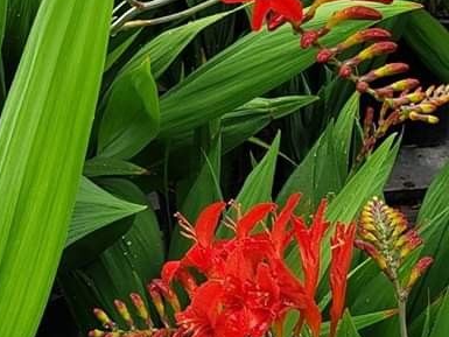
Operator: Say the depth of pixel (1, 197). No need to be exact.
Robot: The depth is 1.2 meters.
Operator: How far from the camera would you say the clustered red blooms at pixel (239, 285) is? No need to be exact.
Robot: Its depth is about 1.2 meters.
Operator: Estimate the distance from the camera to pixel (6, 264). No need to be exact.
Robot: 1.2 meters from the camera.
